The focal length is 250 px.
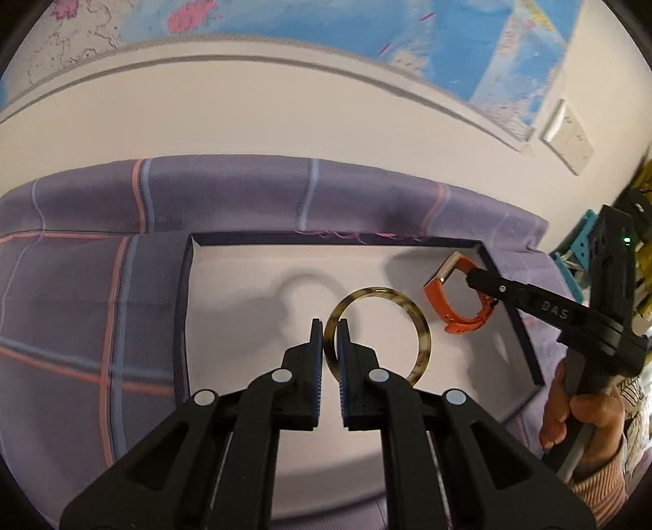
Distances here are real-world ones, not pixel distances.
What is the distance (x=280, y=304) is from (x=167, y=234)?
0.379ft

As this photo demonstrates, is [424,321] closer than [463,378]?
Yes

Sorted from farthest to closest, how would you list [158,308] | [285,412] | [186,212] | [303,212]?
[303,212] > [186,212] > [158,308] > [285,412]

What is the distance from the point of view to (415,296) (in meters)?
0.215

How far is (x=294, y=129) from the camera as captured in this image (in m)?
0.205

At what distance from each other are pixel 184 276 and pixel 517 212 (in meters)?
0.507

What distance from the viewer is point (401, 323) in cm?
19.5

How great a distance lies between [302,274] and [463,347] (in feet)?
0.527

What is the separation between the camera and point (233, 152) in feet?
0.681

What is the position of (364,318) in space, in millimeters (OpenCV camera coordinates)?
(28, 42, 189)

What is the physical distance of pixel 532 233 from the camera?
1.382 ft

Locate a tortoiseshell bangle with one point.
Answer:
(379,334)

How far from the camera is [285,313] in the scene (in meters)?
0.173

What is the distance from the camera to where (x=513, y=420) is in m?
0.159

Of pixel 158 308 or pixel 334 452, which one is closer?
pixel 334 452

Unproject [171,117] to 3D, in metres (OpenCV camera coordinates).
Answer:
(-0.136, -0.127, 0.160)

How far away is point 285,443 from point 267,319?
0.085 metres

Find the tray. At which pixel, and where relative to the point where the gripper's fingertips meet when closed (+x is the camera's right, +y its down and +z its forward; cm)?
(244, 294), offset (-5.9, -1.3, 4.1)

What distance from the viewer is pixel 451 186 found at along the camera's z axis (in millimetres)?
292
